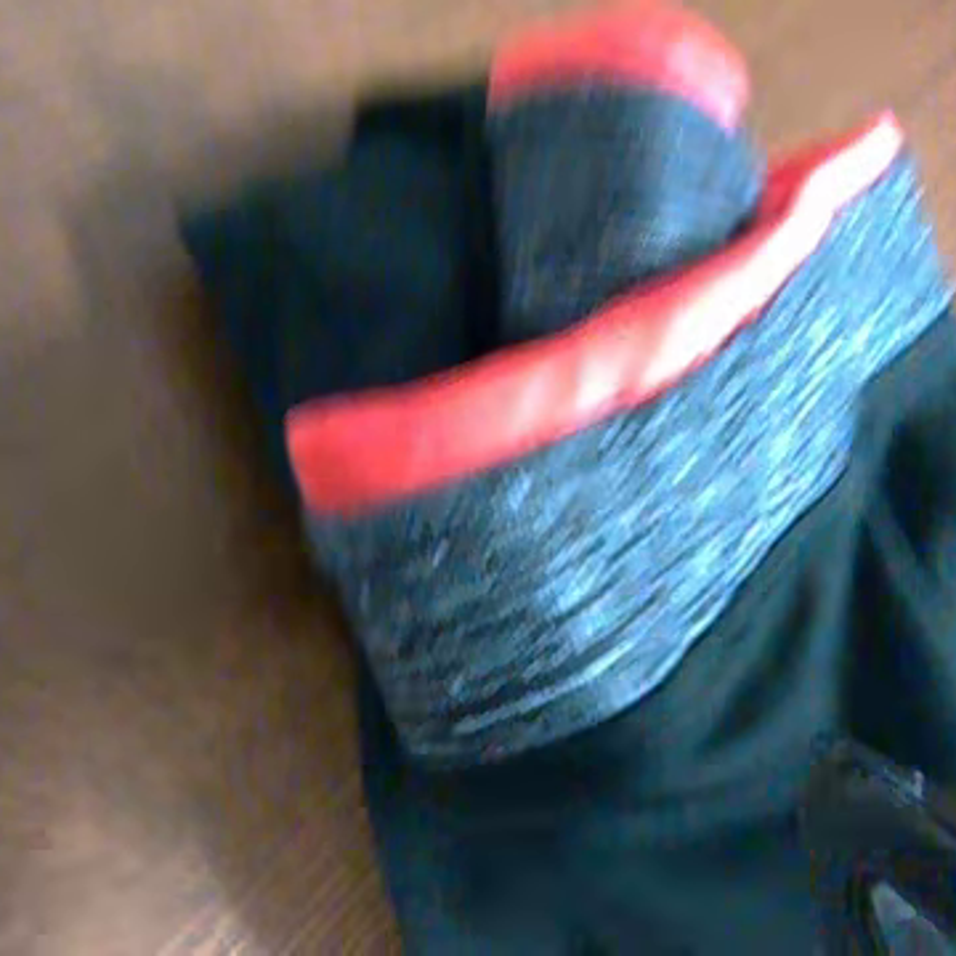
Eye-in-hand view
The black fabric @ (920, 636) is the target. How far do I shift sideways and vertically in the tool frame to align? right by 116 mm, down by 40 mm
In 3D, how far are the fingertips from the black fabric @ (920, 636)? approx. 148 mm
